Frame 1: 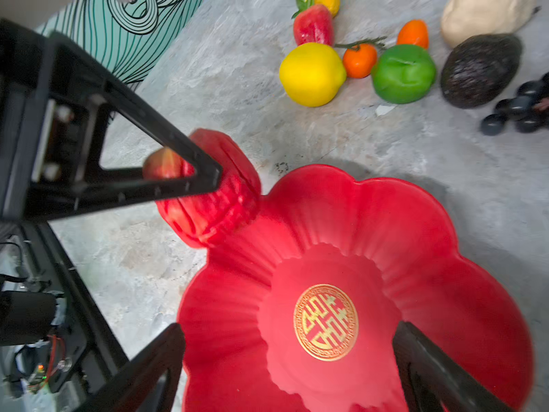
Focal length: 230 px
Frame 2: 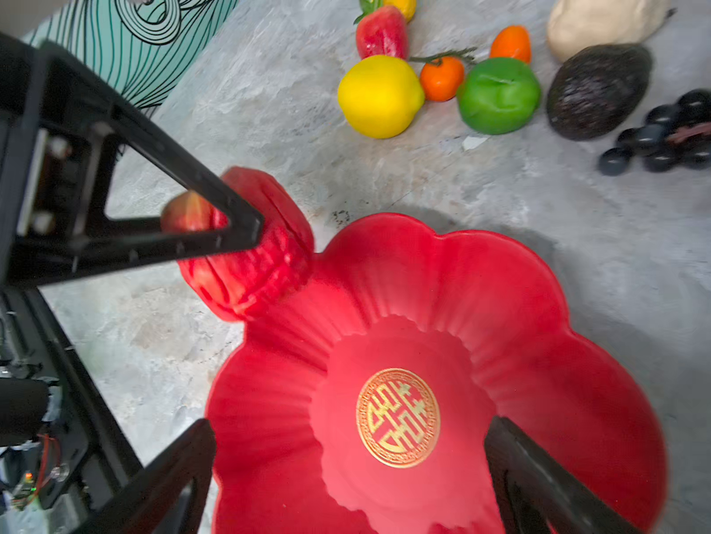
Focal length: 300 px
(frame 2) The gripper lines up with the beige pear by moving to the right.
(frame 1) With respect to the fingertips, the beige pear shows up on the right side of the frame.
